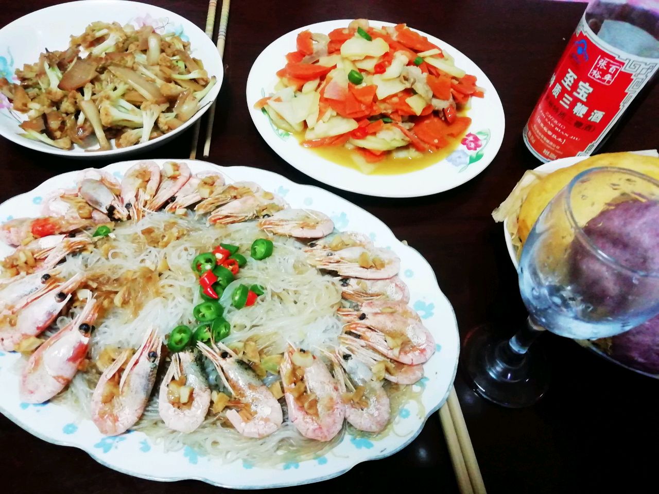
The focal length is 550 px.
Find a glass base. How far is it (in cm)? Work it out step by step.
Location: (503, 370)
Endpoints: (463, 346), (543, 393)
Size in pixels = sqrt((543 - 463)**2 + (393 - 346)**2) = 93 px
True size ~ 7.4 cm
Depth = focal length * true size / size in pixels = 550 * 7.4 / 93 = 43.8 cm
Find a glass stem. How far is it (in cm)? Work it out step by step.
Location: (513, 352)
Endpoints: (495, 377), (535, 323)
Size in pixels = sqrt((535 - 495)**2 + (377 - 323)**2) = 67 px
True size ~ 5.3 cm
Depth = focal length * true size / size in pixels = 550 * 5.3 / 67 = 43.5 cm
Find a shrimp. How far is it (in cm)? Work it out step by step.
Location: (126, 387)
Endpoints: (101, 431), (156, 334)
Size in pixels = sqrt((156 - 101)**2 + (431 - 334)**2) = 112 px
True size ~ 7.7 cm
Depth = focal length * true size / size in pixels = 550 * 7.7 / 112 = 37.8 cm
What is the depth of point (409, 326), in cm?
41.2
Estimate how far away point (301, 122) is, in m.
0.532
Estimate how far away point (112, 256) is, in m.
0.437
